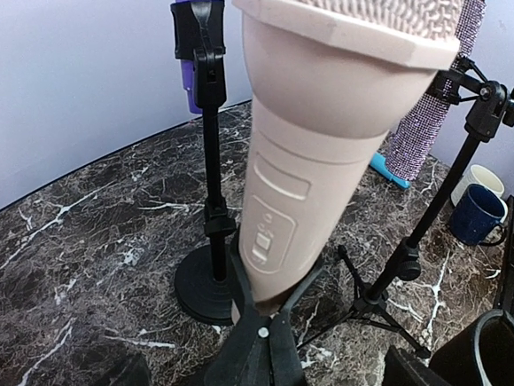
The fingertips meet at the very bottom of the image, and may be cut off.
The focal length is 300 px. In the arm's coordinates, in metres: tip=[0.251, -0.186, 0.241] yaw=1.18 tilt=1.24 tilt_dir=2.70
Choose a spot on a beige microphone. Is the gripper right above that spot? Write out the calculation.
Beige microphone: pixel (340, 66)
Going straight down, the gripper lands at: (261, 382)
Offset right in the picture ~ 0.003 m
Offset up in the picture ~ 0.023 m
Picture right, in the arm's axes = (cos(yaw), sin(yaw)) = (cos(1.18), sin(1.18)) = (0.381, 0.925)
Picture up, in the arm's axes = (-sin(yaw), cos(yaw)) = (-0.925, 0.381)
Move = offset right * picture right + offset up * picture up = 0.003 * (0.381, 0.925) + 0.023 * (-0.925, 0.381) = (-0.020, 0.012) m
New position = tip + move = (0.251, -0.186) + (-0.020, 0.012) = (0.231, -0.174) m
Distance to move = sqrt((-0.020)**2 + 0.012**2) = 0.023 m
Lined up (within 0.02 m)? 0.023 >= 0.02, so no
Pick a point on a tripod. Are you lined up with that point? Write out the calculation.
Tripod: pixel (495, 106)
Going straight down, the gripper lands at: (261, 382)
Offset right in the picture ~ 0.142 m
Offset up in the picture ~ 0.119 m
Picture right, in the arm's axes = (cos(yaw), sin(yaw)) = (cos(1.18), sin(1.18)) = (0.381, 0.925)
Picture up, in the arm's axes = (-sin(yaw), cos(yaw)) = (-0.925, 0.381)
Move = offset right * picture right + offset up * picture up = 0.142 * (0.381, 0.925) + 0.119 * (-0.925, 0.381) = (-0.056, 0.177) m
New position = tip + move = (0.251, -0.186) + (-0.056, 0.177) = (0.195, -0.009) m
Distance to move = sqrt((-0.056)**2 + 0.177**2) = 0.186 m
Lined up (within 0.02 m)? 0.186 >= 0.02, so no
